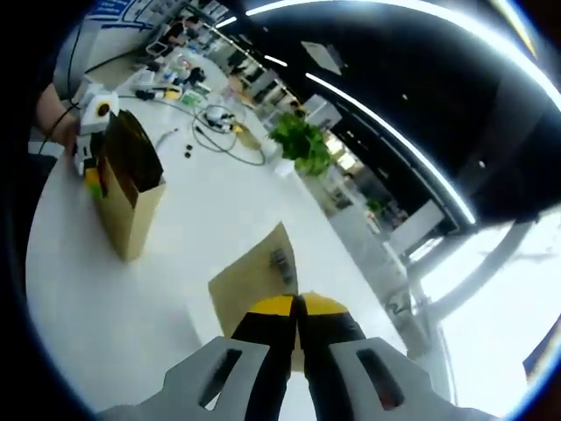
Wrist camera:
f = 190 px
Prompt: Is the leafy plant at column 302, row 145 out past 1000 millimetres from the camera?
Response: No.

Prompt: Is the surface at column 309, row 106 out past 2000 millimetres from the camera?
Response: Yes.

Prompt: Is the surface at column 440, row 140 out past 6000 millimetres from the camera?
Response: No.

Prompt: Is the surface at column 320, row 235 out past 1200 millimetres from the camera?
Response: No.

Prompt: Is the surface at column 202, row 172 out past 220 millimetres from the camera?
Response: Yes.

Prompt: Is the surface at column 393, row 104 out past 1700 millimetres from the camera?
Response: Yes.

